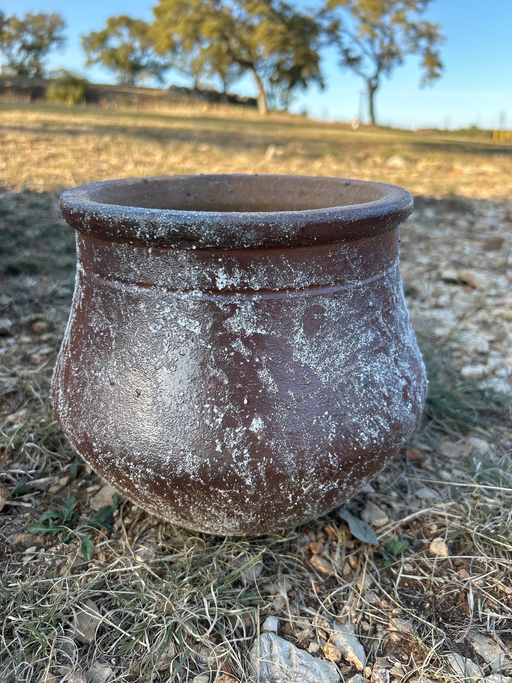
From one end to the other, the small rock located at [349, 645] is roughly 4 cm.
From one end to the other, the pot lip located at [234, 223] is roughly 23 cm.
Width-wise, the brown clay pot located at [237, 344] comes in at 28 cm.
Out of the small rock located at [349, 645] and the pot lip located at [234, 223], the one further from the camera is the small rock.
